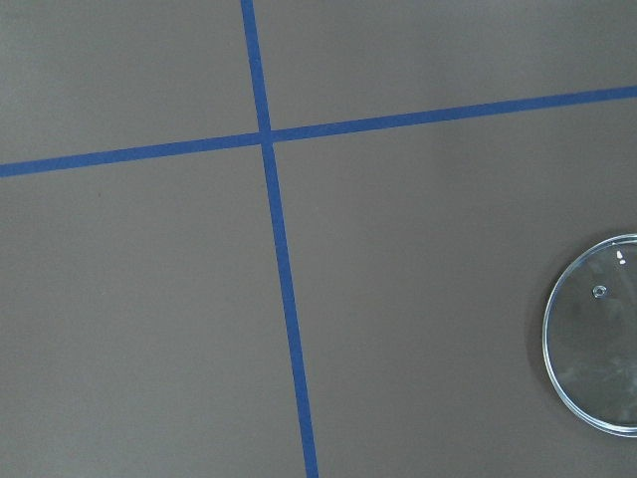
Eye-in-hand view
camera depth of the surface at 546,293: 398mm
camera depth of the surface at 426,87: 392mm
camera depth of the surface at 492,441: 395mm
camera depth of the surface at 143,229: 375mm
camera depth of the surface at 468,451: 393mm
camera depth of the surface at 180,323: 377mm
